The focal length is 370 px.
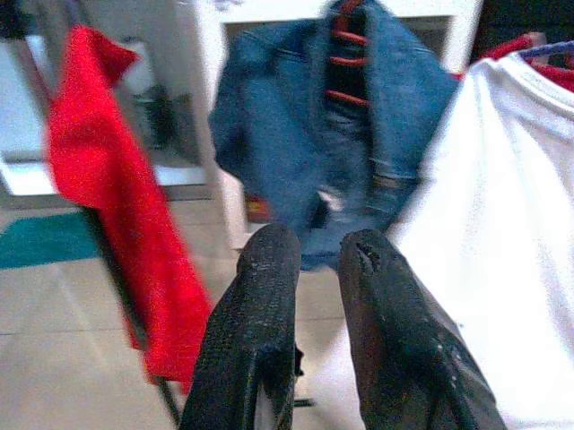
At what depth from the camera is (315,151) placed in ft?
1.186

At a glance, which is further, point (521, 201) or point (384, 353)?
point (521, 201)

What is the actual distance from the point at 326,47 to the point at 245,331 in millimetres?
340

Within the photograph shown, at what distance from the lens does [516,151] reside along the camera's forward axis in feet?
1.052

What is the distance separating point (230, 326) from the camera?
6.4 centimetres

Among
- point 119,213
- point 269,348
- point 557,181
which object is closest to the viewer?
point 269,348

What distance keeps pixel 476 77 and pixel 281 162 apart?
0.200 metres

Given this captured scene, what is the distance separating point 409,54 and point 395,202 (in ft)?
0.434

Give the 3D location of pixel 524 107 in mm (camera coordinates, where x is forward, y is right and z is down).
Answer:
(311, 204, -93)

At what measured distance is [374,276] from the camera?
0.234 feet

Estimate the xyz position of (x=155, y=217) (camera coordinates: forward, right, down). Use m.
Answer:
(0.378, -0.140, 0.002)

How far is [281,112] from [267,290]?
1.113 ft

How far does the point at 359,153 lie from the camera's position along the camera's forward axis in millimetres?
339

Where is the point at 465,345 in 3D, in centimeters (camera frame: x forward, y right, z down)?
(6.1, 3.0, 2.2)

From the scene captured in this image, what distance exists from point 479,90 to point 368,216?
0.151 metres

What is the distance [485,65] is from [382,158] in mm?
126

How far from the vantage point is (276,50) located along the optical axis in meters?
0.381

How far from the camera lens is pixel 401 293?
6.6cm

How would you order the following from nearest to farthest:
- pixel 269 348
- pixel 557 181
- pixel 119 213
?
pixel 269 348 → pixel 557 181 → pixel 119 213

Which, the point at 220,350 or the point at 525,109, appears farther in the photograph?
the point at 525,109

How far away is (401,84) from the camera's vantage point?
315 mm

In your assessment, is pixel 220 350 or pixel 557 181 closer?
pixel 220 350

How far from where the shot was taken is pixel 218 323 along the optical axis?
6.6 centimetres
